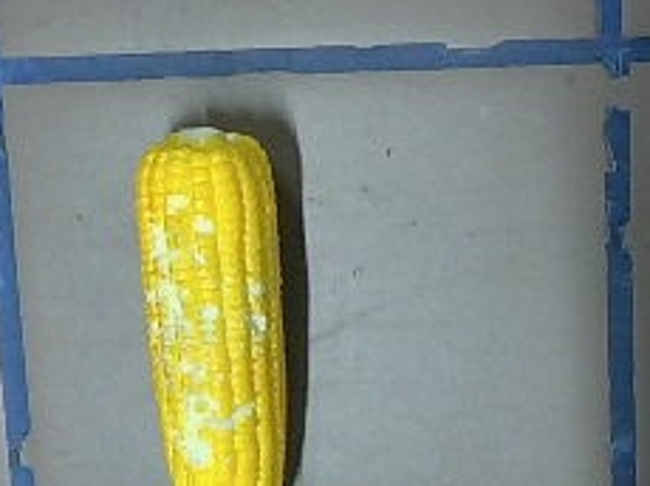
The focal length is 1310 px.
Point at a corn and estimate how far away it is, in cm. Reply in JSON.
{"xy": [204, 182], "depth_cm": 45.4}
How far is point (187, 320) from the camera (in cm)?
46.1
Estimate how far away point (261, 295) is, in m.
0.467
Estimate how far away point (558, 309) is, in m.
0.501
